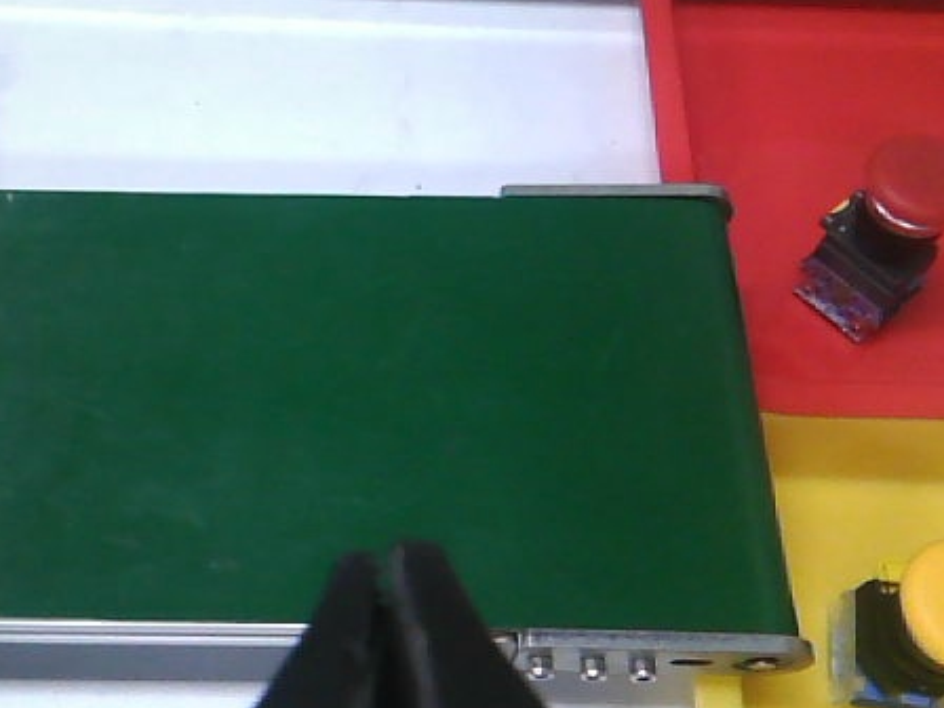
Is the red button at <923, 182> less than 12 cm from where the fingers end?
Answer:
nope
